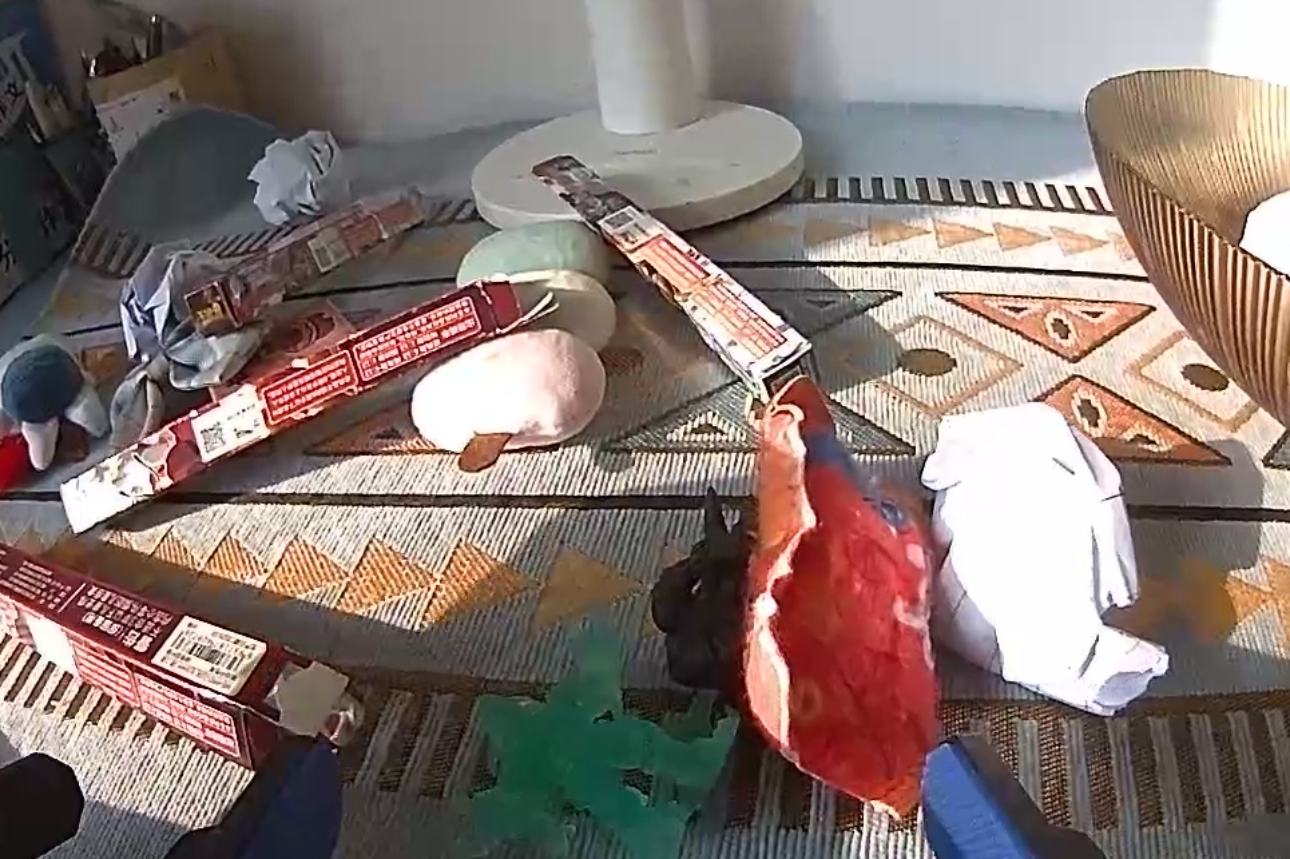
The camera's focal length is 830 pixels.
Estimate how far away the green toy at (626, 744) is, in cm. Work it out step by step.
Physical size ~ 4.8 cm
Opposite edges: (477, 732), (726, 753)
Apparent size = sqrt((726 - 477)**2 + (753 - 732)**2) = 250 px
Distance from the camera = focal length * physical size / apparent size = 830 * 4.8 / 250 = 15.9 cm
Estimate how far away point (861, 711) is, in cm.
13.6
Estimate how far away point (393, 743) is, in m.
0.172
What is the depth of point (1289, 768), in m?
0.129
